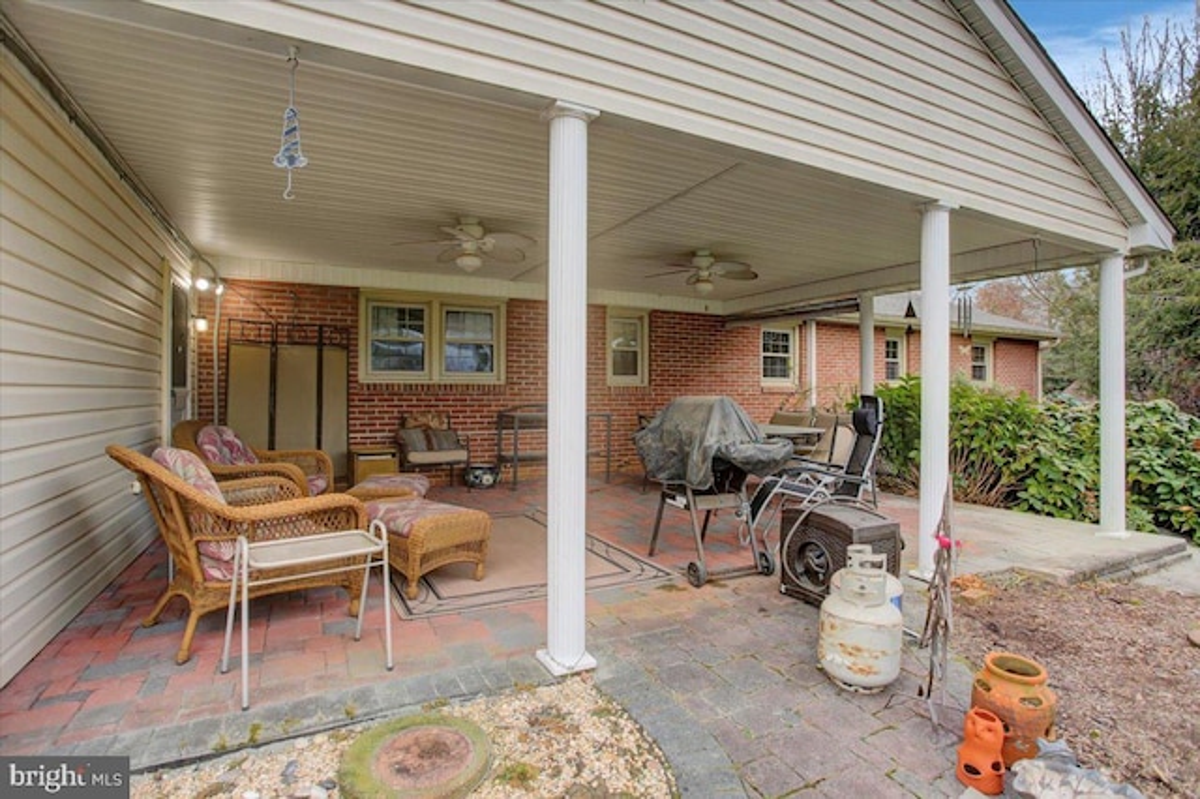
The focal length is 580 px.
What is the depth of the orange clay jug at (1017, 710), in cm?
198.4
